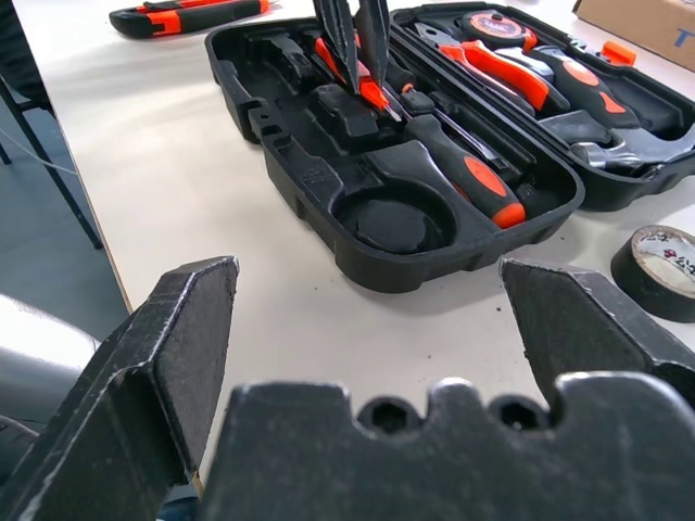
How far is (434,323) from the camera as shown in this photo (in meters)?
0.186

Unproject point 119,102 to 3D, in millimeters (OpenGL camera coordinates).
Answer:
(-155, 109, -296)

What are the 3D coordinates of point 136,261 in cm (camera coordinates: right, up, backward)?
(-9.9, -0.1, -20.5)

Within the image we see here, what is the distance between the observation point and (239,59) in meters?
0.308

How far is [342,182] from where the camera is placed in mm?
218

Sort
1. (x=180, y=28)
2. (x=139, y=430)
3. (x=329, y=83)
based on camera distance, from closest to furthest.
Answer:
1. (x=139, y=430)
2. (x=329, y=83)
3. (x=180, y=28)

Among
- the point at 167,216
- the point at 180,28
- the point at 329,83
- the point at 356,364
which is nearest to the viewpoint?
the point at 356,364

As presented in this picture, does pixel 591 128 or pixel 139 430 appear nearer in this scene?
pixel 139 430

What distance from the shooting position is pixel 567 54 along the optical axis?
1.158 feet

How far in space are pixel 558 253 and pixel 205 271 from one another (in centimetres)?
19.6

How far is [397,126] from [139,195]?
0.510ft

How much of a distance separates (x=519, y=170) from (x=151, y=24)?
1.047ft

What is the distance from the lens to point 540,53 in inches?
13.35

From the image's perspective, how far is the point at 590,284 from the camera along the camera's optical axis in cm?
7.2

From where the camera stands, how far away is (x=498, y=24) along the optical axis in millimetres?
371

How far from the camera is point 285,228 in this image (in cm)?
22.5

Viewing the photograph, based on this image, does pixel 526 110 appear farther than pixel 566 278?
Yes

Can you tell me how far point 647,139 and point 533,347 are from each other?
25.1cm

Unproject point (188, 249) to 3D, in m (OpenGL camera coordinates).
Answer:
(-0.076, 0.005, -0.212)

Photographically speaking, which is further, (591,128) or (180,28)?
(180,28)

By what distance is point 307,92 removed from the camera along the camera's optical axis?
11.62 inches

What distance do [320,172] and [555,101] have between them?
187 mm

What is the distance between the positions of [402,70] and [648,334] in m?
0.274
